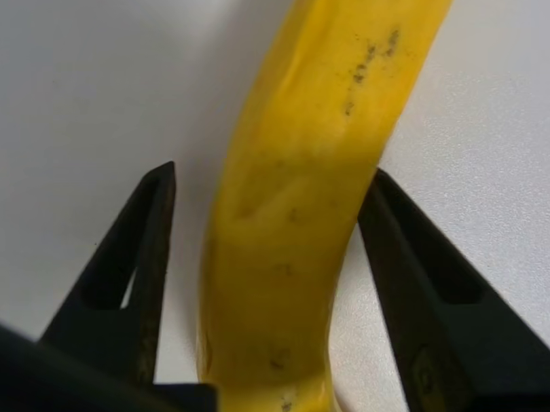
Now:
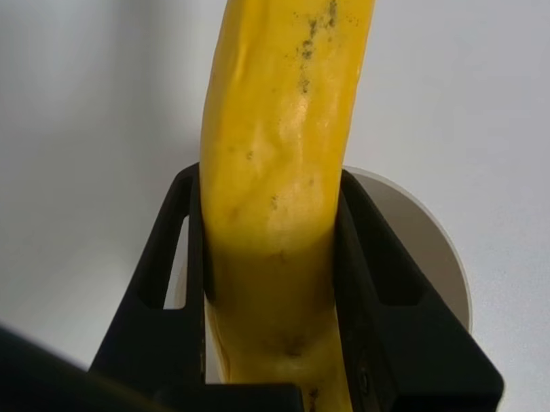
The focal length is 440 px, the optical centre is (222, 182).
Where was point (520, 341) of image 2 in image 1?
out of view
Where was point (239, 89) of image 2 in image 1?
moved
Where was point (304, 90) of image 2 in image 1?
moved
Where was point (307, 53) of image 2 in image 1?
moved
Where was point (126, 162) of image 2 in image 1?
out of view
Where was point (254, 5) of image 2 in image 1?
moved
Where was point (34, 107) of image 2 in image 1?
out of view
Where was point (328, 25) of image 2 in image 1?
moved
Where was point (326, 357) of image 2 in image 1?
moved
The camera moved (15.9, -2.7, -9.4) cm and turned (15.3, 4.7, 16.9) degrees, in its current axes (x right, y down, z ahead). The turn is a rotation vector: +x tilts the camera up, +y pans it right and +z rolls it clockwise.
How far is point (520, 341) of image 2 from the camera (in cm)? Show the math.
In image 1: out of view, so can't triangulate
Depth: about 22.2 cm
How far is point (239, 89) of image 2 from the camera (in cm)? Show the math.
In image 1: it moved, so can't triangulate
Depth: about 8.9 cm
